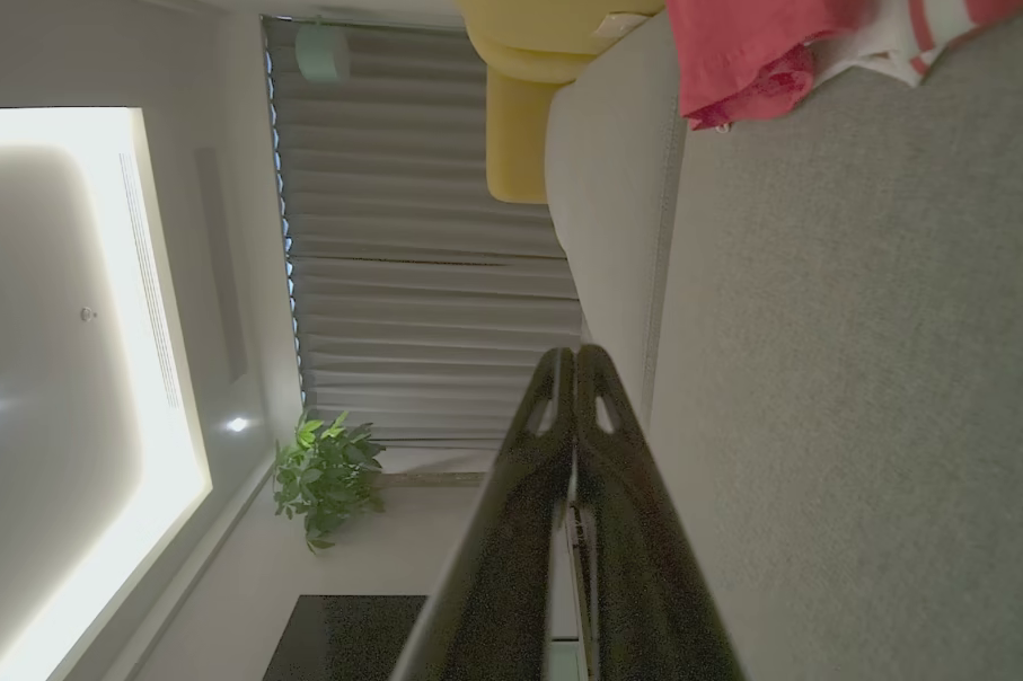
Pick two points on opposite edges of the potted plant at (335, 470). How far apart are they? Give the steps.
True size ~ 72.8 cm
Opposite edges: (276, 511), (376, 443)
Size in pixels = sqrt((376 - 276)**2 + (511 - 443)**2) = 121 px
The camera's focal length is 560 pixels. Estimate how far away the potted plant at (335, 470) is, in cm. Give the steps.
Depth = focal length * true size / size in pixels = 560 * 72.8 / 121 = 336.9 cm
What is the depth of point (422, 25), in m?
3.407
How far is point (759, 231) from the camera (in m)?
0.256
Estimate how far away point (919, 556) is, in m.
0.158
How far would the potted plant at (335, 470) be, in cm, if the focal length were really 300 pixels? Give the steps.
Depth = focal length * true size / size in pixels = 300 * 72.8 / 121 = 180.5 cm
